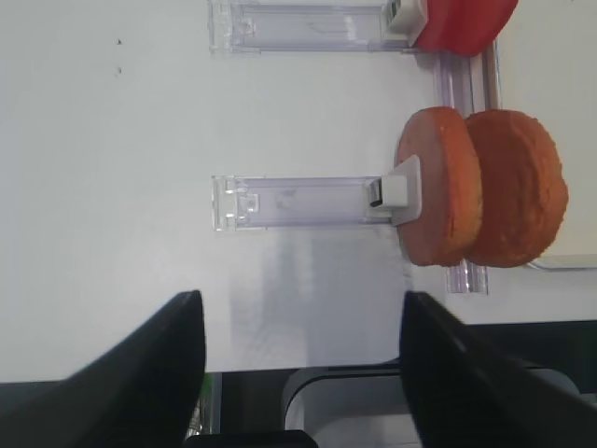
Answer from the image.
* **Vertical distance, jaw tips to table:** 0.20 meters
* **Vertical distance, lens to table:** 0.32 meters
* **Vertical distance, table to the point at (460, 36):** 0.05 meters
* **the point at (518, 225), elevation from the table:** 0.08 meters
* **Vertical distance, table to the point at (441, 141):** 0.09 meters
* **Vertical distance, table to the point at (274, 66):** 0.00 meters
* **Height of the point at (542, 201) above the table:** 0.10 meters
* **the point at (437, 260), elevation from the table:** 0.07 meters
